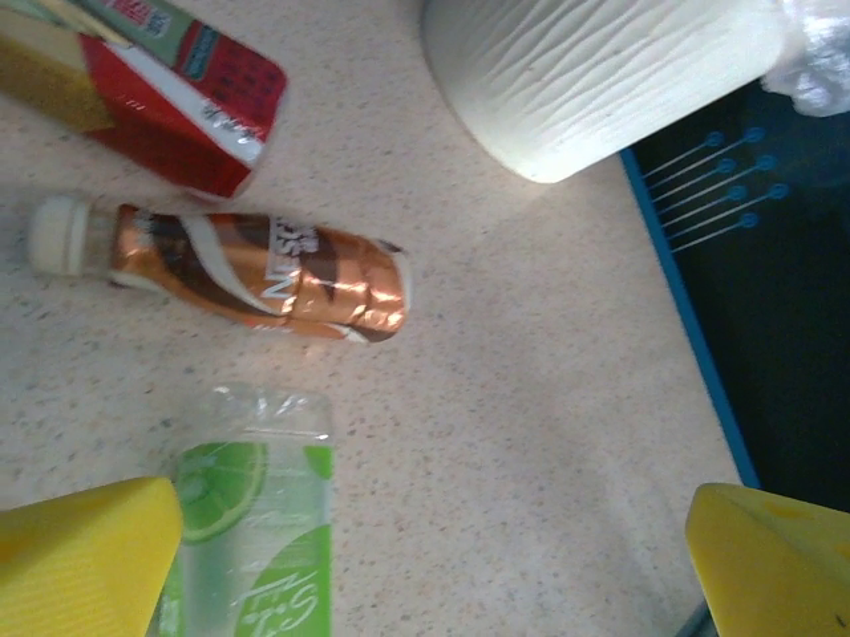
Suppose a fan blew on the white cap near (59, 236) from the side that faces away from the centre of the picture. Which way would it get pushed, right or left?
(A) right
(B) left
A
Someone named the side of the green lime label near (253, 531) that the white cap near (59, 236) is on and got it right. Which side did they name, right or left?
(A) left
(B) right
A
If the camera image were accidentally flipped horizontally once, which side of the gripper would the green lime label near (253, 531) be on, right or left?
(A) left
(B) right
B
